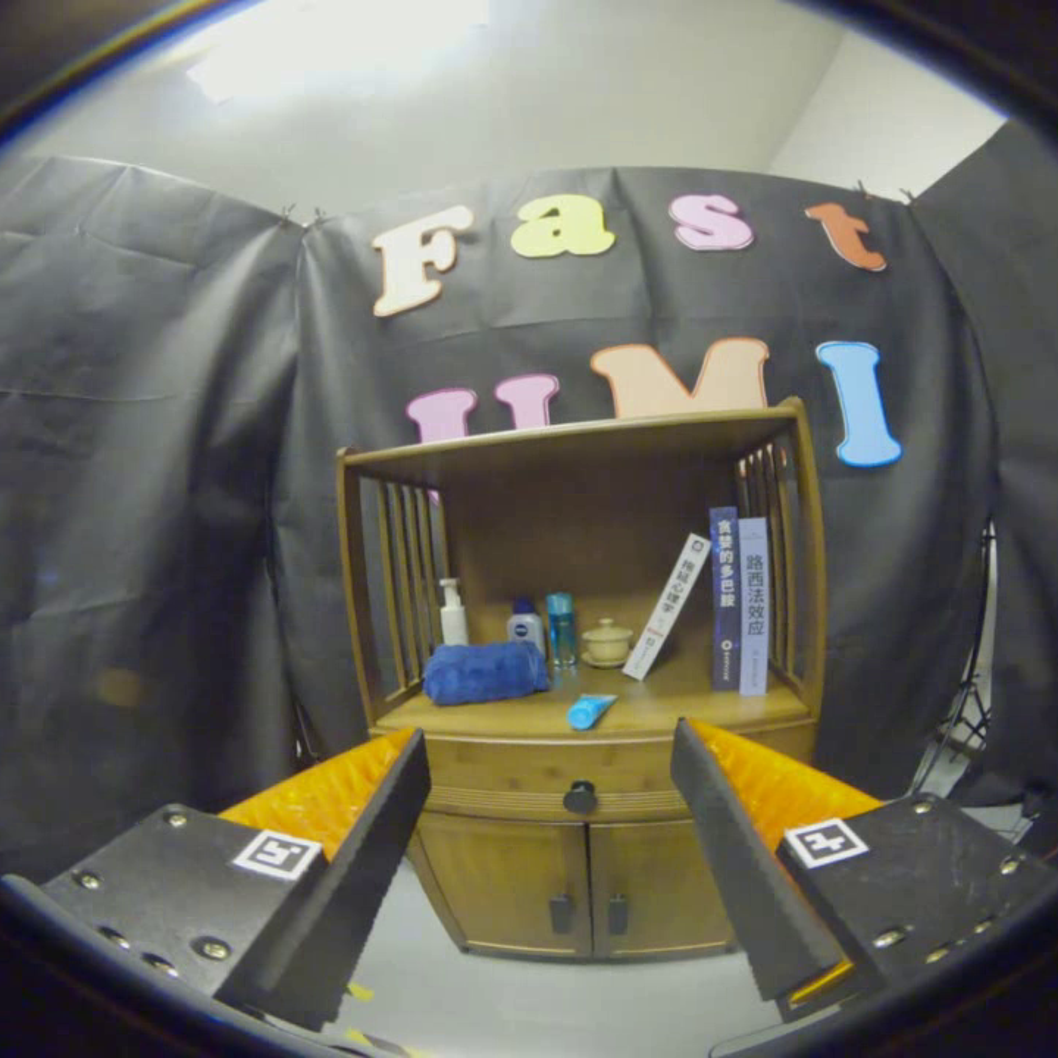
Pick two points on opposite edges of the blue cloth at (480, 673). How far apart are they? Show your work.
True span ≈ 17.3 cm
Edge pixels: (423, 676), (546, 670)
Span in the image = √((546 − 423)² + (676 − 670)²) = 123 px
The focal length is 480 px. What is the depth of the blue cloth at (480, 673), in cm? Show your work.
Distance from the camera = focal length × true span ÷ span in the image = 480 × 17.3 ÷ 123 = 67.5 cm
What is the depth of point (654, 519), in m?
0.838
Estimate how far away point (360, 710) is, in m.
0.912
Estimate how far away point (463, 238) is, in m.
0.883
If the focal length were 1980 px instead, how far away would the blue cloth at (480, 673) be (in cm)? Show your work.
Distance from the camera = focal length × true span ÷ span in the image = 1980 × 17.3 ÷ 123 = 278.5 cm
